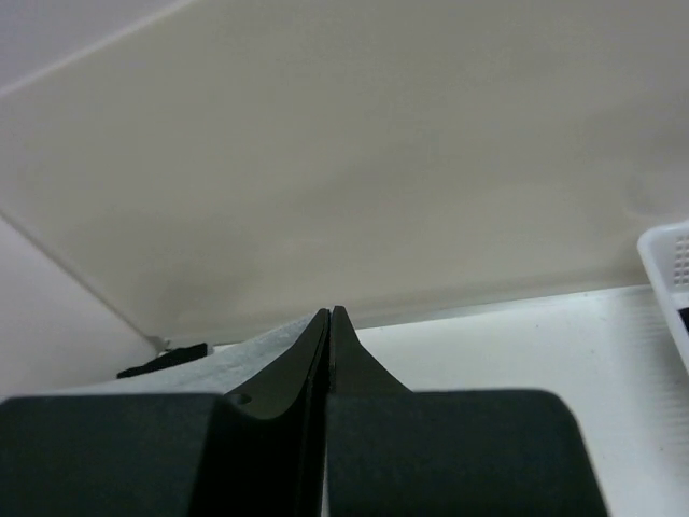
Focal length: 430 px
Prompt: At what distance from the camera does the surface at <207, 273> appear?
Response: 75.9 centimeters

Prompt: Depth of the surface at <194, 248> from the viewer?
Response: 71.2 centimeters

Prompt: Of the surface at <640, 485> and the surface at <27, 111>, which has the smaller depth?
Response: The surface at <640, 485>

